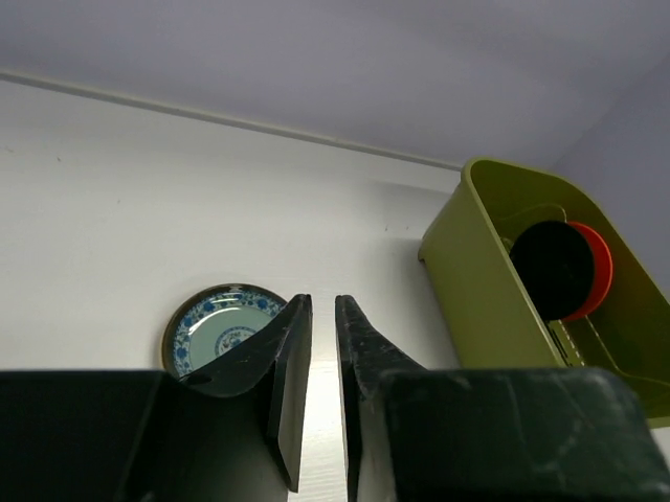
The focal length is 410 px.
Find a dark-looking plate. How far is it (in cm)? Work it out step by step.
Location: (550, 270)
Opposite edges: (536, 224), (578, 309)
Span in the image = sqrt((578 - 536)^2 + (309 - 224)^2) = 95 px
Physical span ≈ 14.0 cm
Distance from the camera = focal length * physical span / span in the image = 410 * 14.0 / 95 = 60.4 cm
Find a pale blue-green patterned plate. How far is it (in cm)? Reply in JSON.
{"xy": [222, 325], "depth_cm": 44.1}
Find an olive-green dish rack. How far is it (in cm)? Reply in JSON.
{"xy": [484, 283], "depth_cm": 49.4}
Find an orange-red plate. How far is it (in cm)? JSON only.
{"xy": [597, 267], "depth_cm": 55.6}
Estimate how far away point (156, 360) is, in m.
0.40
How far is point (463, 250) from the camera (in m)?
0.54
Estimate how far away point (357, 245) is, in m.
0.61
